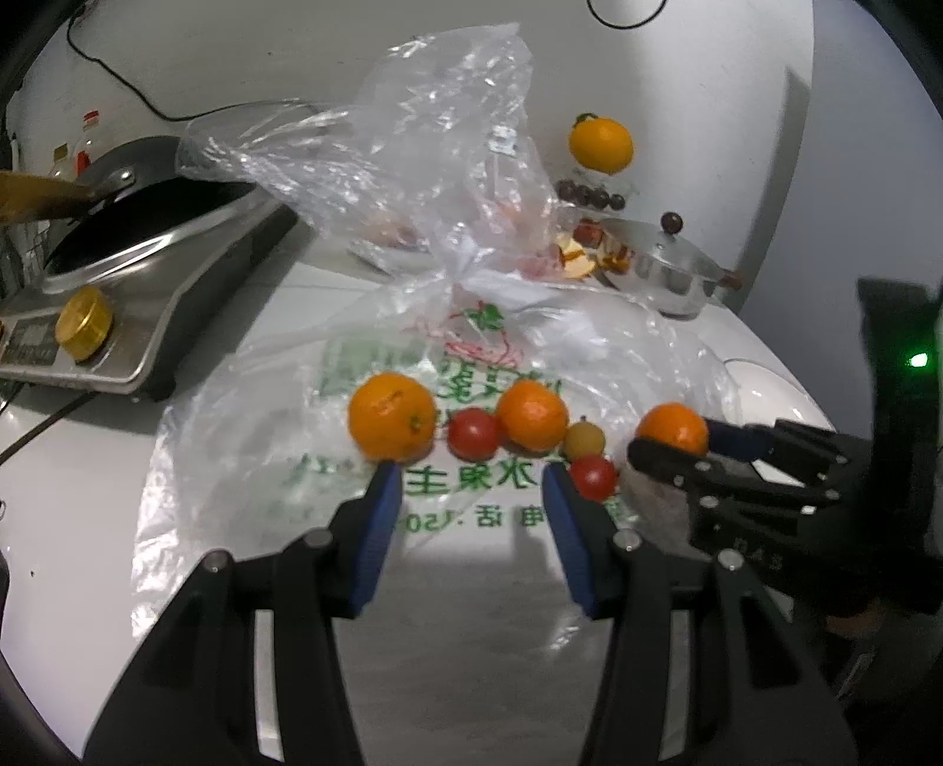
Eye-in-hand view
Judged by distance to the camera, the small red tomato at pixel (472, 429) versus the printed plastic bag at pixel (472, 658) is farther.
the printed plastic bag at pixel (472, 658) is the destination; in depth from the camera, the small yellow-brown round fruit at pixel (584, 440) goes closer
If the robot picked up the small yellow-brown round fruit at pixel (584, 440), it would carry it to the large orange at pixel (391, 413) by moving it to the left in the frame.
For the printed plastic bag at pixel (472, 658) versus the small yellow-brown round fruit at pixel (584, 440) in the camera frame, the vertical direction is down.
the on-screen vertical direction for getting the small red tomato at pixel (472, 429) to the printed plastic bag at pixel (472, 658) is down
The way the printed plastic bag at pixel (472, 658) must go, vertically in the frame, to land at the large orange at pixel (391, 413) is up.
